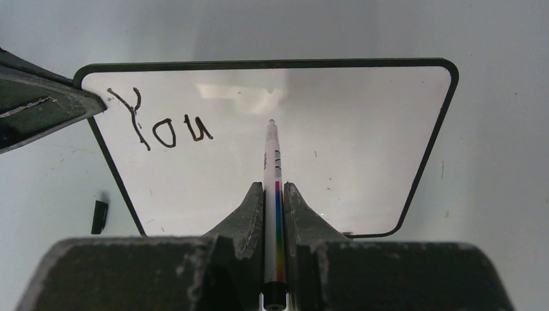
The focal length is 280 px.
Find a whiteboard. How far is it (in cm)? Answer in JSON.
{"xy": [357, 109], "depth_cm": 22.5}
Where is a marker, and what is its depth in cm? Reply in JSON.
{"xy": [275, 287], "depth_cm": 8.4}
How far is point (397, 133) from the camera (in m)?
0.24
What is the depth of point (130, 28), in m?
0.40
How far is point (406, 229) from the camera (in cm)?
35.2
